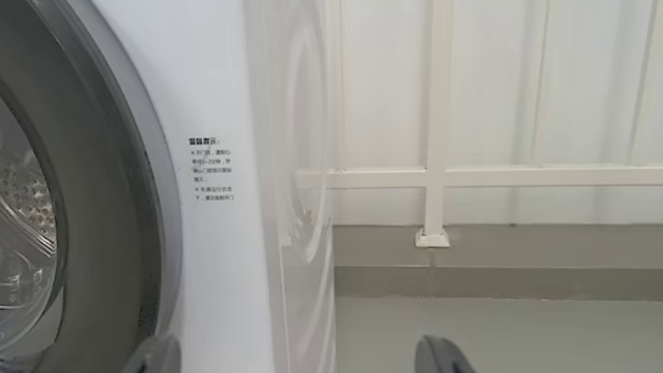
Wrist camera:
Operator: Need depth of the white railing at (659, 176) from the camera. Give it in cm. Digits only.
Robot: 126.7
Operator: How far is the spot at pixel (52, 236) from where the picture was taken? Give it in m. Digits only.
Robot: 0.480
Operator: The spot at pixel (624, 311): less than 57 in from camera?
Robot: Yes.
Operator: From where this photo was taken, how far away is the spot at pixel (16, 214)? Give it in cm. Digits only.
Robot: 48.5
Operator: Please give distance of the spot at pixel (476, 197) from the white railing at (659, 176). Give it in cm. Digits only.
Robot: 37.1
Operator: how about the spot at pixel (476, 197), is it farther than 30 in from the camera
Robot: Yes.
